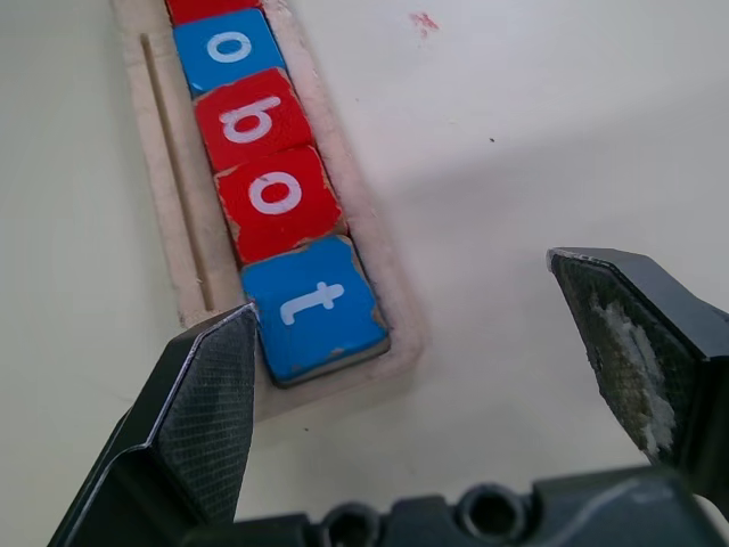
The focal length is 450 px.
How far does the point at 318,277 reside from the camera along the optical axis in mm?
115

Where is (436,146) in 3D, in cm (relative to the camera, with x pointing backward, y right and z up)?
(-14.6, 2.5, 4.1)

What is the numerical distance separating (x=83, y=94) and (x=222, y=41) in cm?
5.3

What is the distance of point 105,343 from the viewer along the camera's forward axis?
0.414 feet

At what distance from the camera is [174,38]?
142mm

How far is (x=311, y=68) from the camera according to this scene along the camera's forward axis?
5.76 inches

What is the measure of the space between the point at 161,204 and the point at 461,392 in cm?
9.9

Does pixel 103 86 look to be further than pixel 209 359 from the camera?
Yes

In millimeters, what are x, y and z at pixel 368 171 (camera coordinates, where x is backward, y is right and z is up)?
(-140, 3, 32)

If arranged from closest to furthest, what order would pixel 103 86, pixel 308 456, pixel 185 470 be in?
pixel 185 470
pixel 308 456
pixel 103 86

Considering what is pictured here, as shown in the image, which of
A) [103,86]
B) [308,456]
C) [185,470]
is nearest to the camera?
[185,470]

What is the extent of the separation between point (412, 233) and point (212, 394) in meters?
0.078

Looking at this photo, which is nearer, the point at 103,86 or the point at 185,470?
the point at 185,470

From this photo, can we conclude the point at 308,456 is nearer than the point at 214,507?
No

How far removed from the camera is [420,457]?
0.375ft

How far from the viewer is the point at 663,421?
0.067 metres

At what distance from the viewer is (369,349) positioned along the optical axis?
10.9 cm

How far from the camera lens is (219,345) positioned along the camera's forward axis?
0.269ft

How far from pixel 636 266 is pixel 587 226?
0.224 ft

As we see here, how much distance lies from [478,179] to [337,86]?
5.8 cm

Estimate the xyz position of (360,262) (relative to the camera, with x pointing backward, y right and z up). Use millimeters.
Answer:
(-123, 0, 3)

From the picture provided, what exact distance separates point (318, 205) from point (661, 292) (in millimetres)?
81

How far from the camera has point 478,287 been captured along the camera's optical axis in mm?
129
